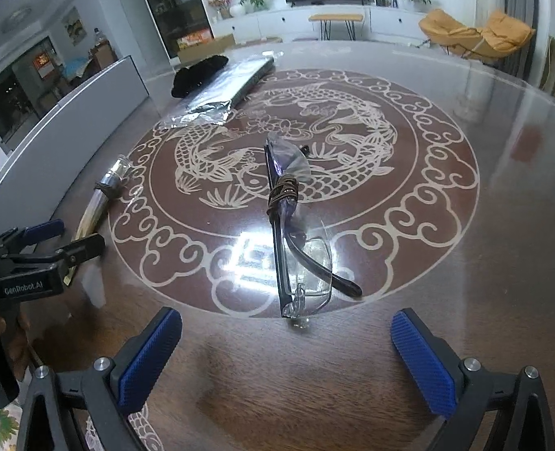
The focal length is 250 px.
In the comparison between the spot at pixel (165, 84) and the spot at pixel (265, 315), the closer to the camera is the spot at pixel (265, 315).
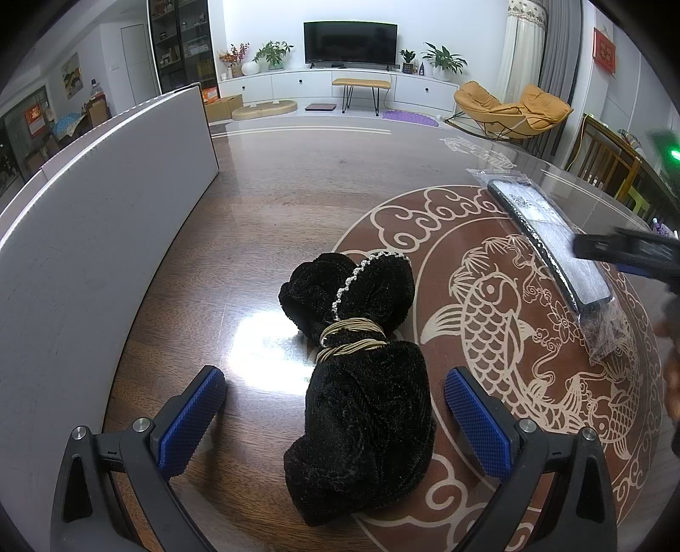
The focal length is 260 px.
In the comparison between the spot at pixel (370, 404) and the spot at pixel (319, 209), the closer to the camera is the spot at pixel (370, 404).
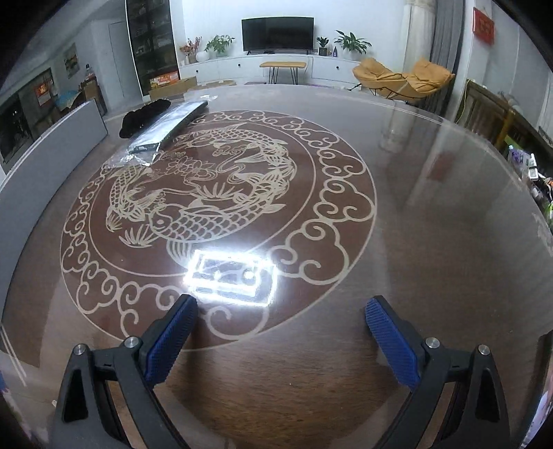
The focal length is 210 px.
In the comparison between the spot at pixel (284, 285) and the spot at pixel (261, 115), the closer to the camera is the spot at pixel (284, 285).
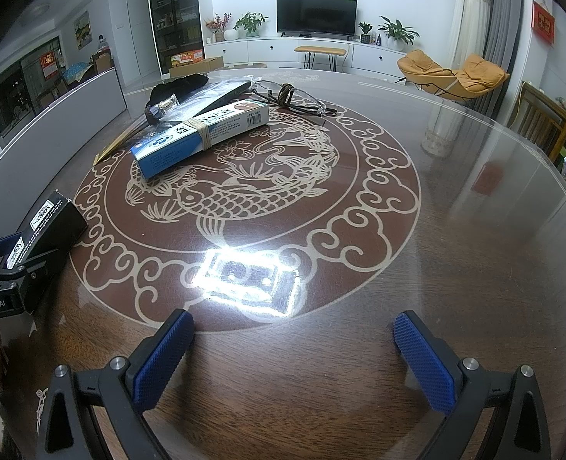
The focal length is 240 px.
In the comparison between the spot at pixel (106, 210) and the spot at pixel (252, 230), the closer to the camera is the spot at pixel (252, 230).
